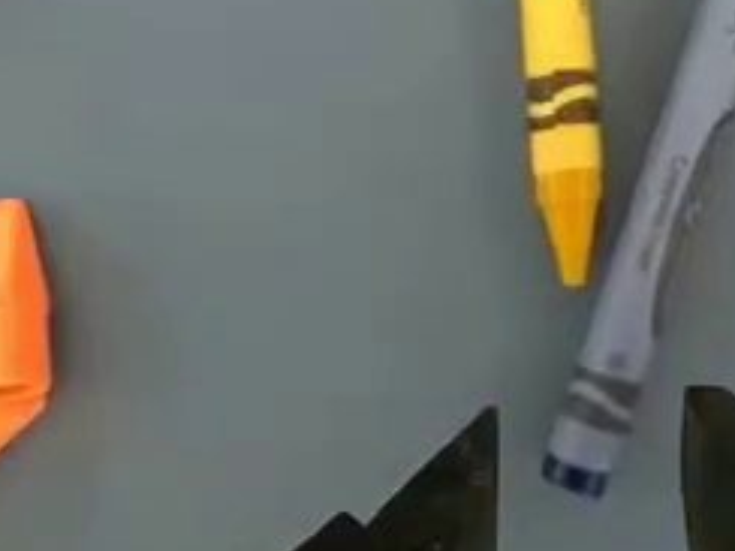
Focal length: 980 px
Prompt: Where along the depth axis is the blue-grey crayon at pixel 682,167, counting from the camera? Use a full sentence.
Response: The photo places the blue-grey crayon at pixel 682,167 at a depth of 113 millimetres.

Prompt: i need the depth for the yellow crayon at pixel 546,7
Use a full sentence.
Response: Measured from the camera, the yellow crayon at pixel 546,7 is 113 millimetres away.

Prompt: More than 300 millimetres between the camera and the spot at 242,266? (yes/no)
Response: no

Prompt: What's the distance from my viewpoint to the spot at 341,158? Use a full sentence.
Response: The spot at 341,158 has a depth from the camera of 124 millimetres.

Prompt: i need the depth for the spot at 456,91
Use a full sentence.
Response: The spot at 456,91 appears at a camera distance of 121 millimetres.

